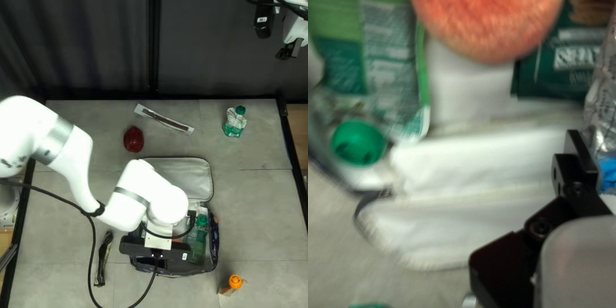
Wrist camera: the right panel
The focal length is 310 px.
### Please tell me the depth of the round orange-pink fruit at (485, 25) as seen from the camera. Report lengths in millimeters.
127

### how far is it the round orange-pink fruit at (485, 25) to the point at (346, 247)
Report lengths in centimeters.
34.8

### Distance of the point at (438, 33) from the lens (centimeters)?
13.5

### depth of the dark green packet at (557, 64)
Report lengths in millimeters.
187

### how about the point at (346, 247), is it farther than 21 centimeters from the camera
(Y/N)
Y

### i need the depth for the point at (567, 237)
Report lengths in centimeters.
7.4

